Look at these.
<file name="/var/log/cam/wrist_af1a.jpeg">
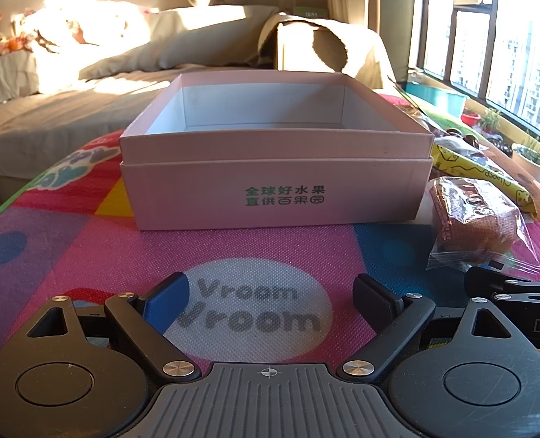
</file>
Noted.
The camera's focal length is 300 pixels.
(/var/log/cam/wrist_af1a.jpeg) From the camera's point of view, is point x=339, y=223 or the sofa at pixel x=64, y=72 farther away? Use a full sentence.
Of the sofa at pixel x=64, y=72 and point x=339, y=223, the more distant from the viewpoint is the sofa at pixel x=64, y=72.

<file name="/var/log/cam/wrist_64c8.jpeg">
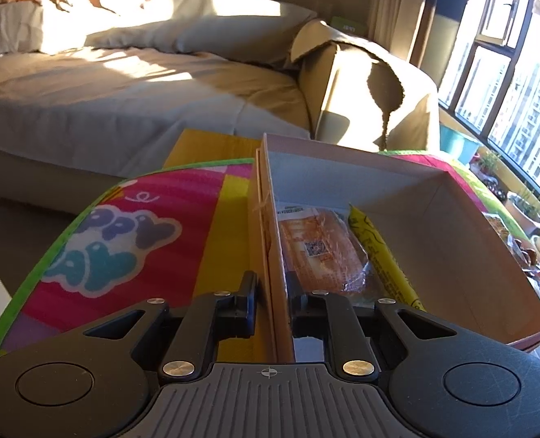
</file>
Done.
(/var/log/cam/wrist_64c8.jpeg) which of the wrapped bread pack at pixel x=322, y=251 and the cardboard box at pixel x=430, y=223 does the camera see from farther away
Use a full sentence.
Between the wrapped bread pack at pixel x=322, y=251 and the cardboard box at pixel x=430, y=223, the more distant from the lens is the cardboard box.

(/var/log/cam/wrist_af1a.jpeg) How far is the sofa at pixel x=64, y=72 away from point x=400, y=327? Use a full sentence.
A straight line from the sofa at pixel x=64, y=72 to point x=400, y=327 would be 1648 mm long.

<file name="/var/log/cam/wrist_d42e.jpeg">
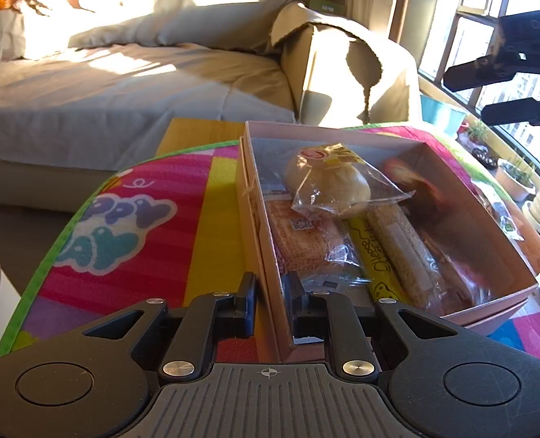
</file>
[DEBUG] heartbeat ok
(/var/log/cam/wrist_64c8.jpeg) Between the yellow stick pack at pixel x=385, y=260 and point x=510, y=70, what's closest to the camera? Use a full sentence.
Between the yellow stick pack at pixel x=385, y=260 and point x=510, y=70, the one closer to the camera is the yellow stick pack at pixel x=385, y=260.

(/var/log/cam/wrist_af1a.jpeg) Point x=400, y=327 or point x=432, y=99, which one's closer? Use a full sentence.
Between point x=432, y=99 and point x=400, y=327, the one more in the foreground is point x=400, y=327.

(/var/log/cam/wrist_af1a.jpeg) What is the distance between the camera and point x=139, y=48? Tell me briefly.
In camera coordinates, point x=139, y=48 has a depth of 1097 mm.

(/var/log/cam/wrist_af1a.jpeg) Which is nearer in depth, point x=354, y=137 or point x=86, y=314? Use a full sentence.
Checking point x=354, y=137 against point x=86, y=314, the one with less depth is point x=86, y=314.

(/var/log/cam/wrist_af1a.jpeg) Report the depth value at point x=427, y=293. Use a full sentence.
From where the picture was taken, point x=427, y=293 is about 157 mm away.

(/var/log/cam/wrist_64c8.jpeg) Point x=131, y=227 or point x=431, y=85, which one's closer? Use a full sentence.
Of point x=431, y=85 and point x=131, y=227, the shallower in depth is point x=131, y=227.

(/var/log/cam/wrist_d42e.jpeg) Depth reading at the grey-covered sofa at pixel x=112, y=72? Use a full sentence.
The grey-covered sofa at pixel x=112, y=72 is at a depth of 710 mm.

